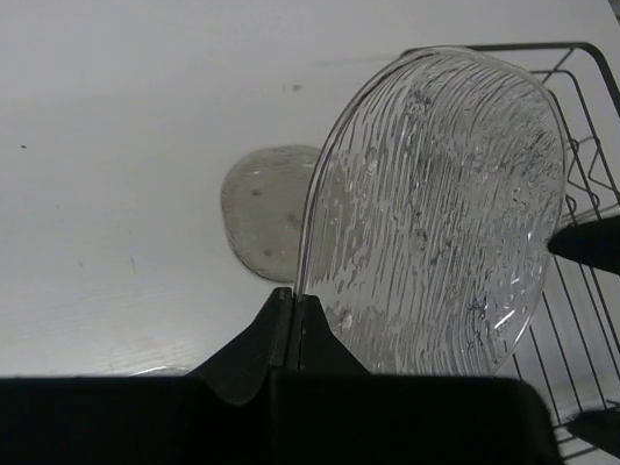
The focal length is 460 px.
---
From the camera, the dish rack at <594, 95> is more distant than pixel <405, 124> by 47.3 cm.
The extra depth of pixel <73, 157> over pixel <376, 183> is 28.8 cm.
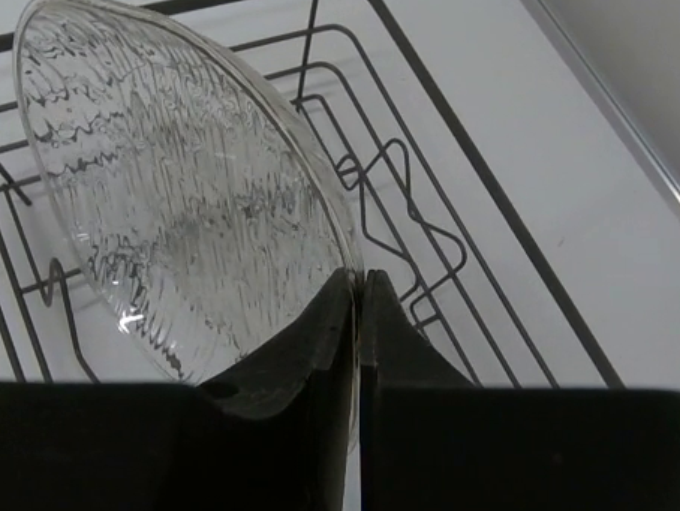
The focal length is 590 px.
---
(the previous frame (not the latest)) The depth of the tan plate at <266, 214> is 47.6 cm.
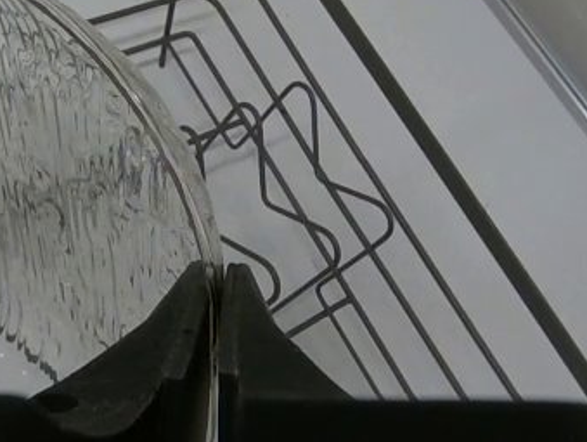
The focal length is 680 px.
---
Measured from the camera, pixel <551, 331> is 27.5 cm away.
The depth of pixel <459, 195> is 28.5 cm.
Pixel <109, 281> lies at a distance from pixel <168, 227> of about 2.6 cm.
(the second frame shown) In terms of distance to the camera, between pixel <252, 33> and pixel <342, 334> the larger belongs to pixel <252, 33>.
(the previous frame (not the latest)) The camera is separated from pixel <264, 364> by 8.8 cm.
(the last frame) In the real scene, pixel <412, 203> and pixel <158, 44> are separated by 17.5 cm, point to point.
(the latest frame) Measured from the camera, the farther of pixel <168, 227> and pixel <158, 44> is pixel <158, 44>.
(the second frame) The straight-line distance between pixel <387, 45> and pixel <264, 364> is 41.2 cm.
